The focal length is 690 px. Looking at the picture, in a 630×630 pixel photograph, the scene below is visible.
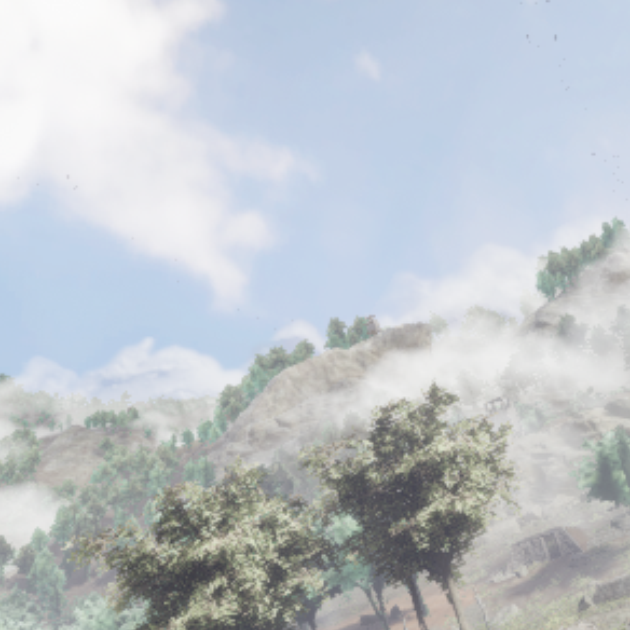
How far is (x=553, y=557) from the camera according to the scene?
2277 inches

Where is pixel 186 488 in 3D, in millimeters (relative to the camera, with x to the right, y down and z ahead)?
(-4624, 6787, 28164)

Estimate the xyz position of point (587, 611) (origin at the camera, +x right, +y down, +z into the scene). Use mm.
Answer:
(12255, 13211, 29400)

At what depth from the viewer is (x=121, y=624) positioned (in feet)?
235

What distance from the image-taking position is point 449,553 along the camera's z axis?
2977 cm

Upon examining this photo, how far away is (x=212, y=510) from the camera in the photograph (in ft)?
93.2

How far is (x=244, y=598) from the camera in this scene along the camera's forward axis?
83.5 feet

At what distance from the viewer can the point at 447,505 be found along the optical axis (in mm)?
27048

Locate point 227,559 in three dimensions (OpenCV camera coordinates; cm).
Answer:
(-299, 937, 2746)

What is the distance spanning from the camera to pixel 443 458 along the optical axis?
87.5 feet

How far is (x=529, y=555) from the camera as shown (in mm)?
62716

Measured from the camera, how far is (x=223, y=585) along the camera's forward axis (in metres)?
25.4
